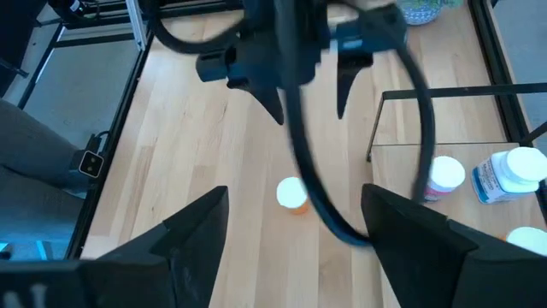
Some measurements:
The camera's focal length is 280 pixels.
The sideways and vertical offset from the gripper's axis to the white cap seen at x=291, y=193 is 1.7 cm right and 13.8 cm down.
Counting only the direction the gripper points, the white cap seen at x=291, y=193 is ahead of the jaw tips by 25.6 cm.
